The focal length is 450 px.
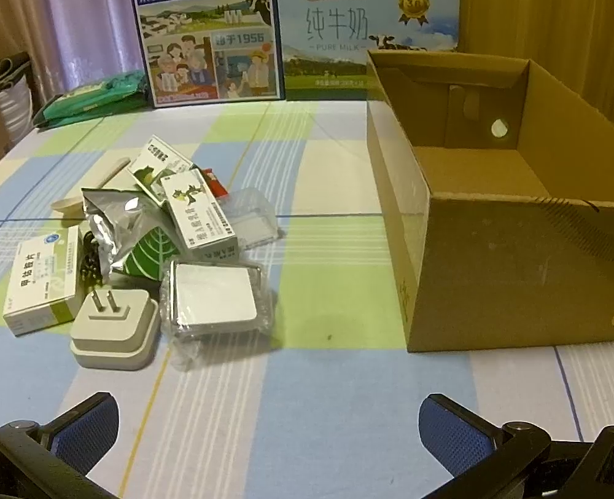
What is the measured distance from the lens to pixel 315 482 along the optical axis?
246 millimetres

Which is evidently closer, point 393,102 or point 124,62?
point 393,102

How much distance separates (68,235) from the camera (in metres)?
0.420

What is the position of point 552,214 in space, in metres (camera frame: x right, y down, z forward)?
(0.146, -0.023, 0.245)

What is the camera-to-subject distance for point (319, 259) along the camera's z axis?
16.31 inches

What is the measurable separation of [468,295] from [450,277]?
22 millimetres

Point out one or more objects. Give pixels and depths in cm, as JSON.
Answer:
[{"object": "silver foil pouch", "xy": [114, 230], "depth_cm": 41.2}, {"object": "open cardboard box", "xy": [514, 206], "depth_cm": 24.3}, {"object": "white plug adapter", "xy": [114, 324], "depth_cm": 31.5}]

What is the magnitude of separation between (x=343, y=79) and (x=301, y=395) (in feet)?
1.776

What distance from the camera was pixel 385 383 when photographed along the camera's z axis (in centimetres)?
30.3

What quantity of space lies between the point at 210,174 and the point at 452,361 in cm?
34.3

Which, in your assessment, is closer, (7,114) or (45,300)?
(45,300)

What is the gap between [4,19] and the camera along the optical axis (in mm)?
1415

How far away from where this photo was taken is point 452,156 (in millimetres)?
558

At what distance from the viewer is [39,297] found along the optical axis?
1.131 feet

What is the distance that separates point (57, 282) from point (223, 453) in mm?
217

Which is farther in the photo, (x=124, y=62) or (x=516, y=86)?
(x=124, y=62)

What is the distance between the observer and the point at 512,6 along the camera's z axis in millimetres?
708

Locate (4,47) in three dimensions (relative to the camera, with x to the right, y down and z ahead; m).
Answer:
(-1.245, -0.894, 1.502)
